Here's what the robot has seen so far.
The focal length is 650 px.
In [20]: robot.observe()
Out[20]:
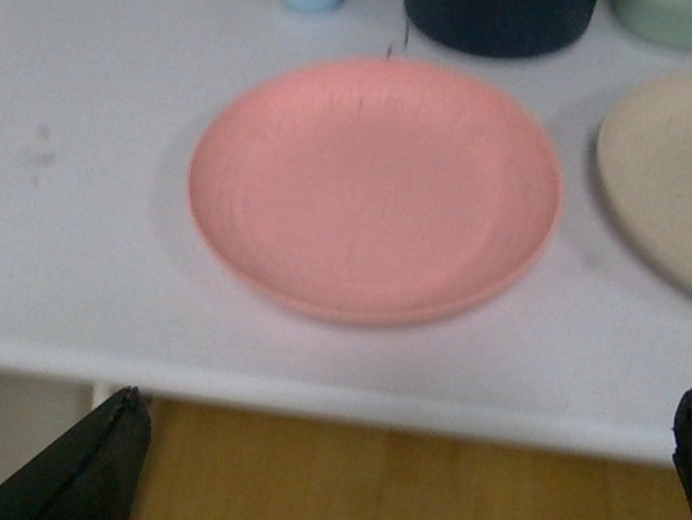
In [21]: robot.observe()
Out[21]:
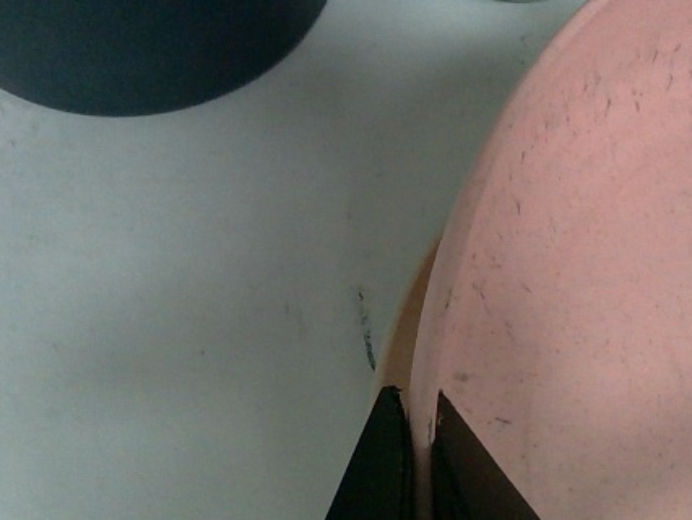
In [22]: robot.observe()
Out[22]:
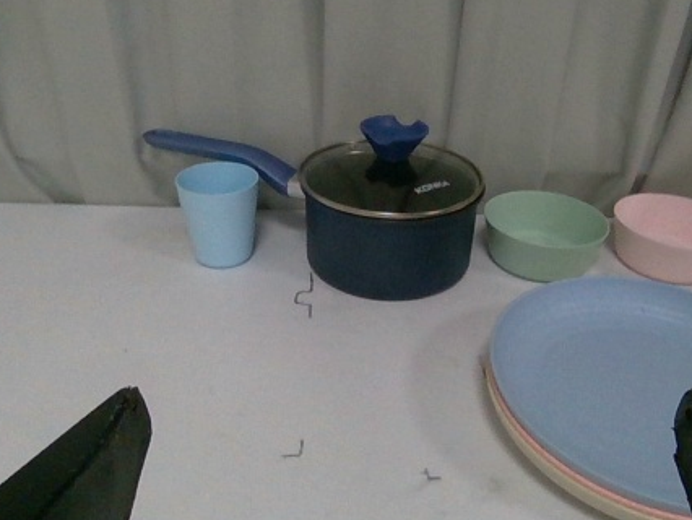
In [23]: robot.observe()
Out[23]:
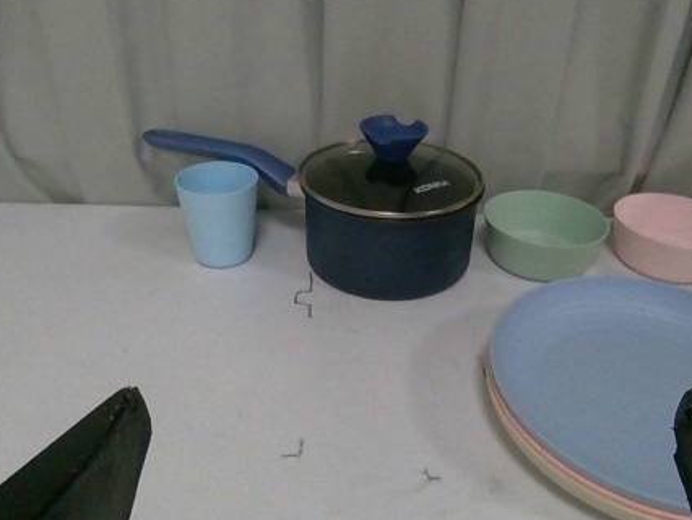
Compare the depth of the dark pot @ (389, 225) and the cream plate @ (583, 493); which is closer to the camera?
The cream plate
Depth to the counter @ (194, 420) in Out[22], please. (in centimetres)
Approx. 44.8 cm
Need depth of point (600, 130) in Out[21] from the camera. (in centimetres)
Approx. 14.3 cm
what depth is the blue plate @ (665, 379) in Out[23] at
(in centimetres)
Approx. 48.8 cm
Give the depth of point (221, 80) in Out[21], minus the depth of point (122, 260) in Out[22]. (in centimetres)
-39.5 cm
